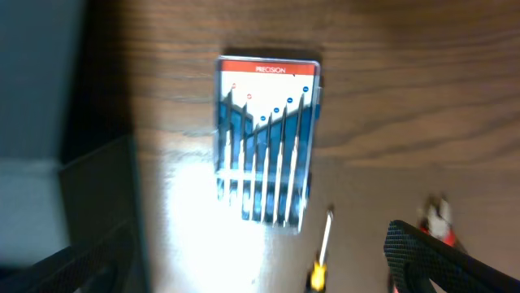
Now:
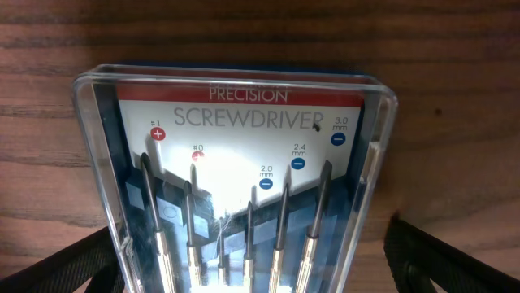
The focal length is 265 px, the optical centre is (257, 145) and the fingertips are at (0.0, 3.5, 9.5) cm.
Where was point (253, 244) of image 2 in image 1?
[270, 138]
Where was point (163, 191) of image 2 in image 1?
[233, 112]
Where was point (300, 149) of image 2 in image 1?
[290, 93]
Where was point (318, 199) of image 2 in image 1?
[298, 116]
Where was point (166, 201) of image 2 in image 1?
[234, 115]
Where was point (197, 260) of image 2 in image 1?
[242, 150]
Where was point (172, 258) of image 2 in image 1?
[232, 148]
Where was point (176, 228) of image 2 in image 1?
[236, 131]
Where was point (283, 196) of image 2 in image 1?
[281, 118]
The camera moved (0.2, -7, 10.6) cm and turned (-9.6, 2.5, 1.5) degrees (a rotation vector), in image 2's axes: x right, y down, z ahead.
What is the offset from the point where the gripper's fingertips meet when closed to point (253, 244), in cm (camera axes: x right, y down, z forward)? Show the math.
Match in image 1: (270, 138)
Lens distortion: small
Without the rotation = (270, 138) rotated by (9.6, -2.5, -1.5) degrees = (258, 93)
Shift in y = 93 - 244 = -151 px
Pixels from centre = 93 - 145 = -52 px
Depth = (focal length * move down - pixels from centre * move ahead) / shift = (265 * (-7) - (-52) * 10.6) / (-151) = (-1855 - (-551.2)) / (-151) = -1303.8 / (-151) = 8.6 cm
Right of the camera = (x - centre x) * depth / focal length = (253 - 257) * 8.6 / 265 = -0.1 cm
Down from the camera = (y - centre y) * depth / focal length = (244 - 145) * 8.6 / 265 = 3.2 cm
From the fingertips = (right, down, depth) - fingertips = (-0.1, 3.2, 8.6) - (0.0, 3.5, 9.5) = (-0.1, -0.3, -0.9) cm
Would the fingertips close on that exact spot? yes
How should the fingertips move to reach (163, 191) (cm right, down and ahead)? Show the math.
Match in image 1: (233, 112)
Lens distortion: small
Without the rotation = (233, 112) rotated by (9.6, -2.5, -1.5) degrees = (219, 66)
Shift in y = 66 - 191 = -125 px
Pixels from centre = 66 - 145 = -79 px
Depth = (focal length * move down - pixels from centre * move ahead) / shift = (265 * (-7) - (-79) * 10.6) / (-125) = (-1855 - (-837.4)) / (-125) = -1017.6 / (-125) = 8.1 cm
Right of the camera = (x - centre x) * depth / focal length = (163 - 257) * 8.1 / 265 = -2.9 cm
Down from the camera = (y - centre y) * depth / focal length = (191 - 145) * 8.1 / 265 = 1.4 cm
From the fingertips = (right, down, depth) - fingertips = (-2.9, 1.4, 8.1) - (0.0, 3.5, 9.5) = (-2.9, -2.1, -1.4) cm
Would the fingertips close on that exact spot? no
